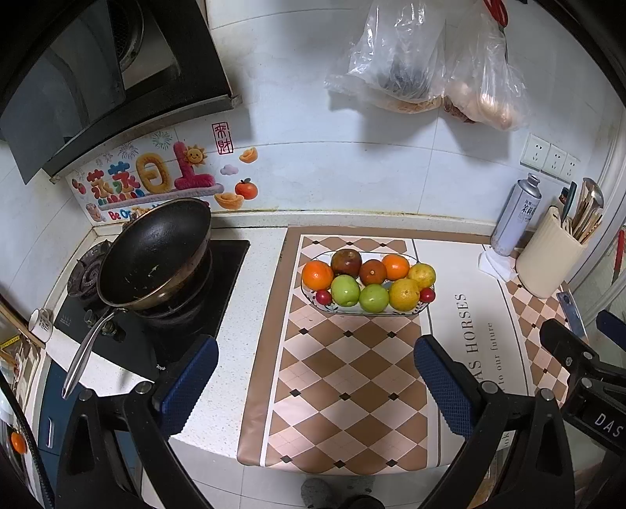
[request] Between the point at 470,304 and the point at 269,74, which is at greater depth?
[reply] point at 470,304
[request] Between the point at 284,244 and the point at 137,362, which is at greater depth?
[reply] point at 284,244
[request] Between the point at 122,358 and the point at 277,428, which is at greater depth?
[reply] point at 122,358
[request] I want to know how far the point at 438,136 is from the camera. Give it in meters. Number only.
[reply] 0.419
